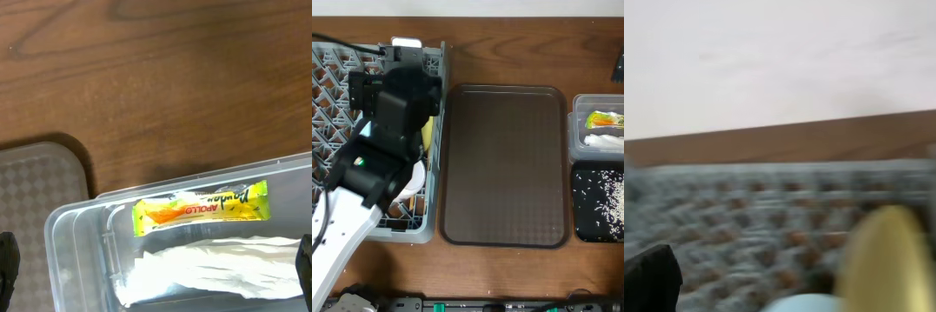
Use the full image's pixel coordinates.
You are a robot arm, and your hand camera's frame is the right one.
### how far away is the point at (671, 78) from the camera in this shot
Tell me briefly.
Depth: 59.0 cm.

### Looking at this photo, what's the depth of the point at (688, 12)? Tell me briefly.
The camera is 48.0 cm from the point at (688, 12).

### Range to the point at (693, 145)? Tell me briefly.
The point at (693, 145) sits about 67.7 cm away.

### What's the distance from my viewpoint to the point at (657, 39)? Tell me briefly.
Depth: 52.9 cm.

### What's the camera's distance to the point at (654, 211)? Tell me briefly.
Somewhere near 55.0 cm.

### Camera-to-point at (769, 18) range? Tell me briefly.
The depth is 45.6 cm.

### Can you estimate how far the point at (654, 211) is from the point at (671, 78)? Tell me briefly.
Approximately 22.2 cm.

